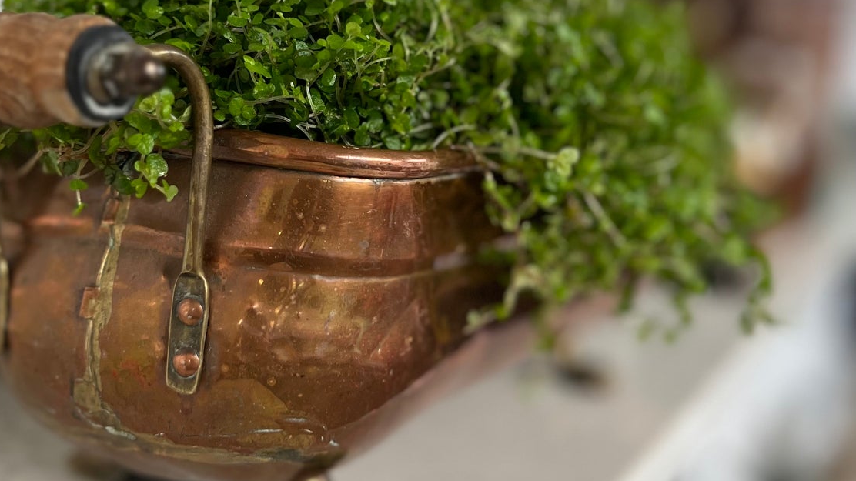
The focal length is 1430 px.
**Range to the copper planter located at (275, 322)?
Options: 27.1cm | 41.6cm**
41.6cm

